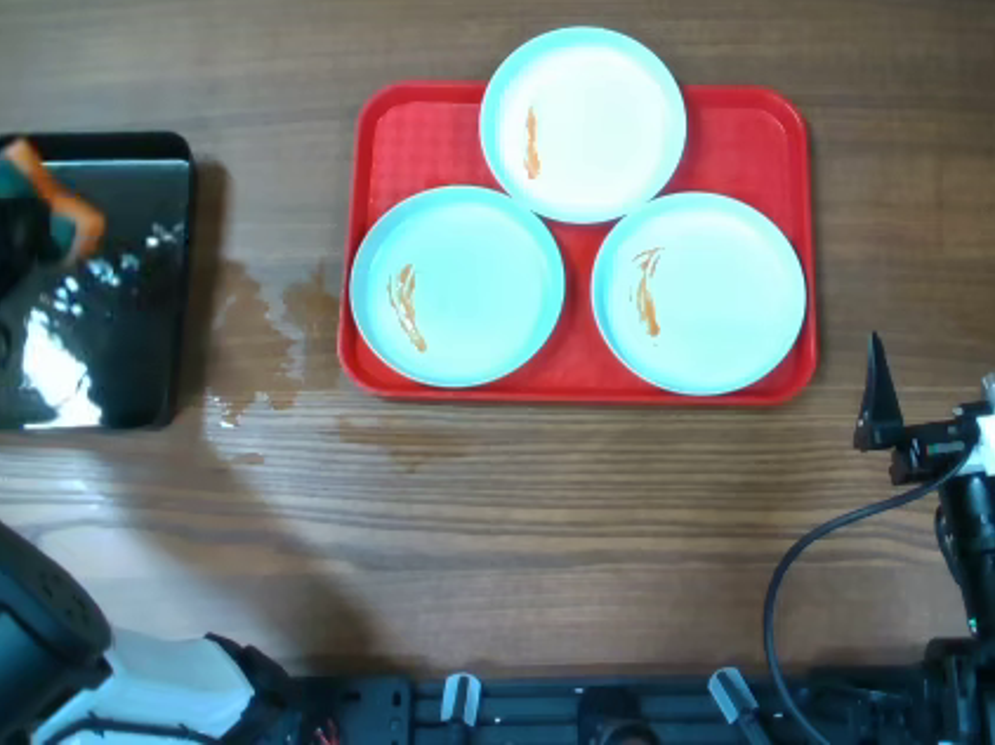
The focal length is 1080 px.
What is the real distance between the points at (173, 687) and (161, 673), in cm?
1.0
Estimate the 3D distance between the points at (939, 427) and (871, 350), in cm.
7.8
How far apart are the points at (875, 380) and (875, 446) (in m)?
0.045
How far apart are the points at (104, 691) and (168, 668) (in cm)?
9.5
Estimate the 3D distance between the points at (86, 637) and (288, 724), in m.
0.309
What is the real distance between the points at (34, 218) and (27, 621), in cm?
46.4
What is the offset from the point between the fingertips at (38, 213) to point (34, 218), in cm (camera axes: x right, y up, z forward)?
0.2, -0.5, -1.1
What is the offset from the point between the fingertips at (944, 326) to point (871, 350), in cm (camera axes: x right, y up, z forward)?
-5.2, -1.6, -0.4
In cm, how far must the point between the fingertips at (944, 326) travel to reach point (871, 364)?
5.7
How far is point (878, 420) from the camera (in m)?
0.691
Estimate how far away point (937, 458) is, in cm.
68.1
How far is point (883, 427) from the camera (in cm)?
68.9
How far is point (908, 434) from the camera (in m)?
0.686
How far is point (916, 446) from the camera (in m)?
0.683
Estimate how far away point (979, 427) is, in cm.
68.4
